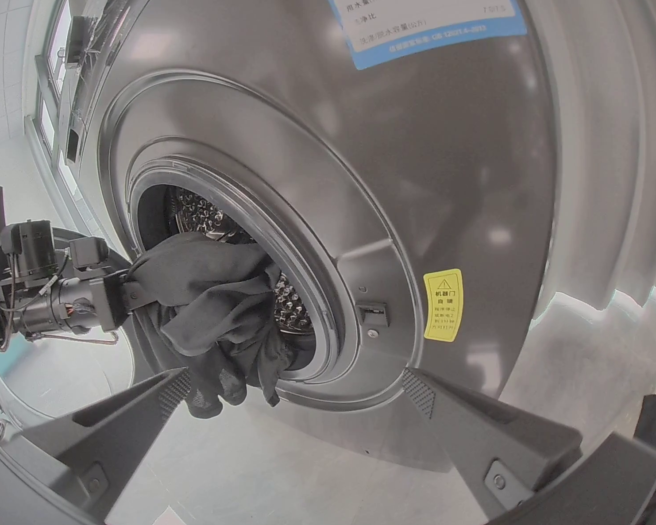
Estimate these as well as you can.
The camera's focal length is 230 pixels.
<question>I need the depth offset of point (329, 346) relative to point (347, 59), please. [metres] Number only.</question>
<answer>0.133</answer>
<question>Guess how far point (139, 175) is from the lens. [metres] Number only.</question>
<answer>0.178</answer>
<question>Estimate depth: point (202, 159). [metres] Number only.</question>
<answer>0.139</answer>
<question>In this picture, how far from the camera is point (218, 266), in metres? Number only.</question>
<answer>0.181</answer>
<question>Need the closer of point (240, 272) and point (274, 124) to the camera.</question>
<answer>point (274, 124)</answer>
